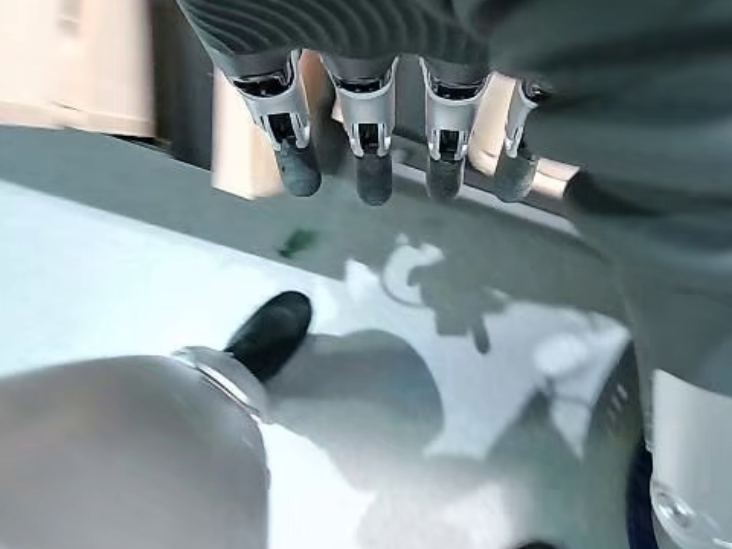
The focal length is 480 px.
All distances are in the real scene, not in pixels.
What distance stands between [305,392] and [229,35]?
1.915ft

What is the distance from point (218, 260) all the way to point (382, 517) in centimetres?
40.3

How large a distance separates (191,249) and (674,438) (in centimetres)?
65.0

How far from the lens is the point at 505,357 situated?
66.2cm

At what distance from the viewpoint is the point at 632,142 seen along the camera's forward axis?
5.6cm

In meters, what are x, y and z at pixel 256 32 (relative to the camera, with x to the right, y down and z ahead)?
(-0.019, -0.043, 0.090)

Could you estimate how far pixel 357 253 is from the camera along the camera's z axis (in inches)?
26.50

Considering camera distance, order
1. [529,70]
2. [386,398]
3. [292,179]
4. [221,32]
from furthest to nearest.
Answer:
[386,398], [292,179], [221,32], [529,70]

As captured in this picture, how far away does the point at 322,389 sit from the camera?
0.641 m

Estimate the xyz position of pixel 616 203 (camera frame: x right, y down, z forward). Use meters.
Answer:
(0.035, -0.010, 0.065)

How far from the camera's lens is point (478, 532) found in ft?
2.047

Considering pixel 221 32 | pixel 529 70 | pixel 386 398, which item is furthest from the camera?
pixel 386 398

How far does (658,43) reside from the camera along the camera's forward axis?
0.049 m

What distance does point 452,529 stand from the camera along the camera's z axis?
623mm

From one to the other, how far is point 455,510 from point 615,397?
28.4cm

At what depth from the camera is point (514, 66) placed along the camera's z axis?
6.6 centimetres

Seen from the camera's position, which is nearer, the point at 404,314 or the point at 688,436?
the point at 688,436

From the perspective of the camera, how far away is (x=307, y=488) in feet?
2.039

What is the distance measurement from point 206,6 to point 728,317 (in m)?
0.093

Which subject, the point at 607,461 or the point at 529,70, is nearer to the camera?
the point at 529,70

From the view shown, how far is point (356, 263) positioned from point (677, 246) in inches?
24.18

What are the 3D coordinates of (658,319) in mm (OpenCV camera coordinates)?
(44, 7, 68)

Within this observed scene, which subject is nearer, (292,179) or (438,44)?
(438,44)
